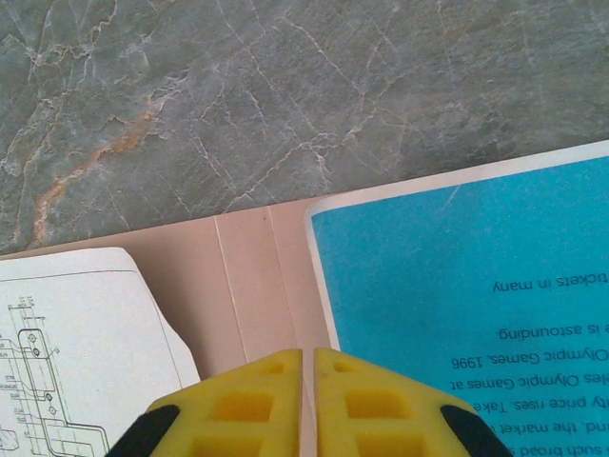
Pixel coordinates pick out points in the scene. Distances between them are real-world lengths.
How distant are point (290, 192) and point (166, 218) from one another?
49mm

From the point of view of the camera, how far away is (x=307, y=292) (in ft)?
0.385

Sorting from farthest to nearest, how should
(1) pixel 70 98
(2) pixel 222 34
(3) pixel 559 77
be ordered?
(1) pixel 70 98 > (2) pixel 222 34 > (3) pixel 559 77

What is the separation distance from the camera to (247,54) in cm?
11.4

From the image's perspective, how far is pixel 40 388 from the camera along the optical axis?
0.563 ft

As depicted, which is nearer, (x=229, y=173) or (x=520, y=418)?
(x=520, y=418)

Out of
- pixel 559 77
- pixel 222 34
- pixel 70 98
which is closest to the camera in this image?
pixel 559 77

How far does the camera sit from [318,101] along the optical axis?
10.9cm

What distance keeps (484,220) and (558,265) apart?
2.0cm

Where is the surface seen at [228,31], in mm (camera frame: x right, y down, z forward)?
(-25, -60, 115)

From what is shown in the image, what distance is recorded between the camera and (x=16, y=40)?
147 millimetres

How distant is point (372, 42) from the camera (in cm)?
10.1

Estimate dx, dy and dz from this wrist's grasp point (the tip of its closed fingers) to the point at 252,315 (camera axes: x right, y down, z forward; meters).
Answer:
(-0.019, -0.005, 0.033)

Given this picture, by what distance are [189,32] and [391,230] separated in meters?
0.091

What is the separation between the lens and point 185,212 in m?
0.131

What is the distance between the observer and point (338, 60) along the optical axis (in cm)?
10.5

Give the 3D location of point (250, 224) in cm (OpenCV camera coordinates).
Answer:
(-1.9, 0.0, 12.0)

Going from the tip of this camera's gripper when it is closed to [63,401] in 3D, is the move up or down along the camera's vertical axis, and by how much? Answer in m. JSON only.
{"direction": "down", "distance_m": 0.045}

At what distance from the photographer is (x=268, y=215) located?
11.8 centimetres

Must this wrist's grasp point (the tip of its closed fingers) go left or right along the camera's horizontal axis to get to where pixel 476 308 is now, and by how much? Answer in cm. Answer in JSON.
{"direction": "right", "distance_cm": 4.4}

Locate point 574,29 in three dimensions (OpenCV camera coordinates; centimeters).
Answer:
(6.1, -4.5, 8.5)

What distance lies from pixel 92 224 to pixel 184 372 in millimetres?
68

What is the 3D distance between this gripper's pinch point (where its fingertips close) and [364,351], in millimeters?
23

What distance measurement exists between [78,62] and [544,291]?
171mm

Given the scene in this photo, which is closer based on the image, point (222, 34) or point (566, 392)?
point (566, 392)

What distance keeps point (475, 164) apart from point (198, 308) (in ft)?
0.334

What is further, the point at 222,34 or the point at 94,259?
the point at 94,259
